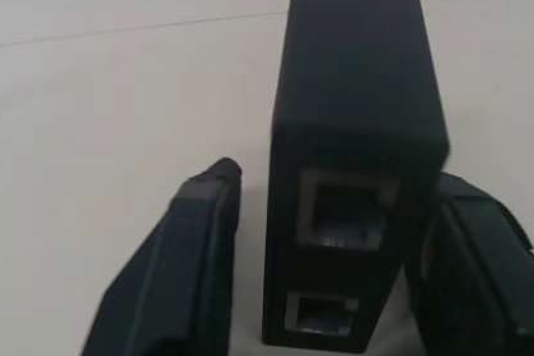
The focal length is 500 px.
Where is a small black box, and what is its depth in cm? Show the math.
Position in the image: (360, 146)
Opposite edges: (272, 140), (445, 158)
Span in the image = √((445 - 272)² + (158 - 140)²) = 174 px
Physical span ≈ 2.3 cm
Distance = focal length · physical span / span in the image = 500 · 2.3 / 174 = 6.6 cm
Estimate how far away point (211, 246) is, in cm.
7.1
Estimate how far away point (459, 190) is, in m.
0.085
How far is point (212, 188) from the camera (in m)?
0.086
